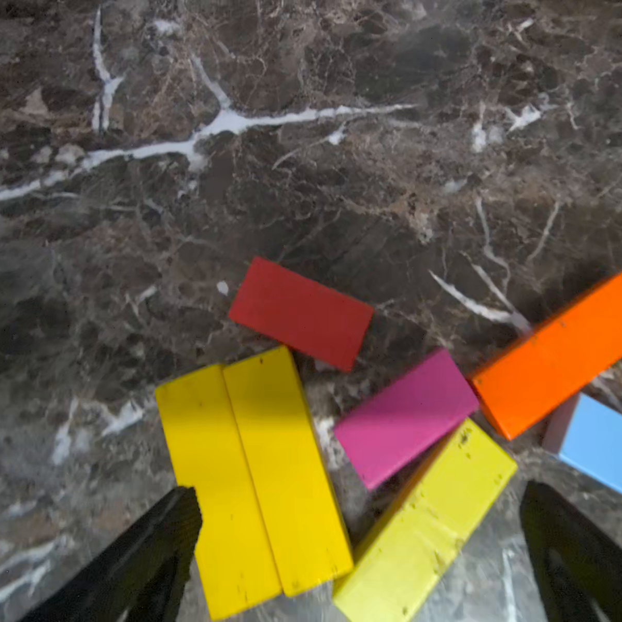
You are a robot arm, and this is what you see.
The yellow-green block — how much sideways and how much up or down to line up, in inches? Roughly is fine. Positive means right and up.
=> [+1, -2]
